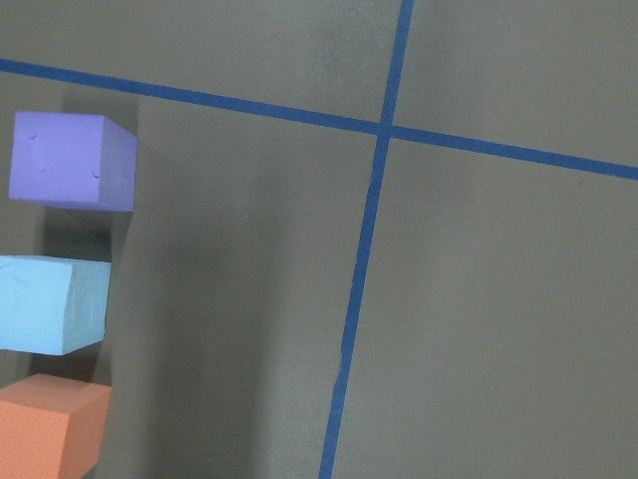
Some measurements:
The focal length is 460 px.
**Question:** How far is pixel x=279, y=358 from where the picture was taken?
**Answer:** 368mm.

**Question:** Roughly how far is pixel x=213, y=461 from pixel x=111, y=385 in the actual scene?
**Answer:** 102mm.

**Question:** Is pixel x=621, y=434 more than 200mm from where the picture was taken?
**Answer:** Yes.

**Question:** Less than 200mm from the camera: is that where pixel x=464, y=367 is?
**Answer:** No.

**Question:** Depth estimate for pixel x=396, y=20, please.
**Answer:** 379mm.

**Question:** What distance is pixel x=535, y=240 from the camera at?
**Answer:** 373mm.

